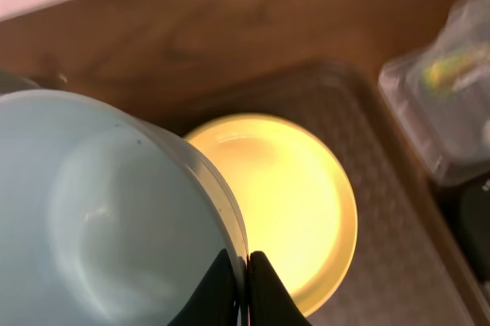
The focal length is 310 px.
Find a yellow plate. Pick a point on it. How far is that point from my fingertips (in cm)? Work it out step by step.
Where the fingertips would meet: at (240, 265), depth: about 9.5 cm
Yellow plate: at (282, 171), depth: about 30.3 cm
Ahead = object depth - fingertip depth = 30.3 - 9.5 = 20.8 cm
Right of the fingertips: about 3.9 cm
Down from the fingertips: about -1.9 cm
Total distance = sqrt(ahead^2 + right^2 + down^2) = sqrt(20.8^2 + 3.9^2 + (-1.9)^2) = 21.2 cm
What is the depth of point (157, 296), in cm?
14.1
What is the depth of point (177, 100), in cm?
32.0
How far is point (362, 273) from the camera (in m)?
0.286
